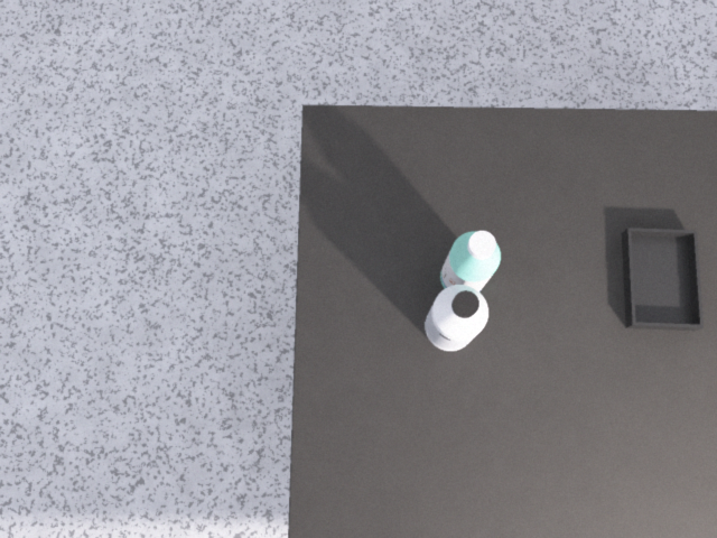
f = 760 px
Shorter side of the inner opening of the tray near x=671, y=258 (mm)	83
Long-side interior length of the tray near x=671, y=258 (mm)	123
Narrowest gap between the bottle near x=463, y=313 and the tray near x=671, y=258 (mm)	200
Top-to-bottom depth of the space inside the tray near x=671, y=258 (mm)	21
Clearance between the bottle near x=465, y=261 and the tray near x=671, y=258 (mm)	186
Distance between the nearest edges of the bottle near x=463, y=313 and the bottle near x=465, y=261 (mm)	7
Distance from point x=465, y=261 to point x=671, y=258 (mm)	326
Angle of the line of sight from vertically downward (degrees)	14
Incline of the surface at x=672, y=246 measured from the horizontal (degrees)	0
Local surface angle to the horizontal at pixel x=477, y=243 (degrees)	0
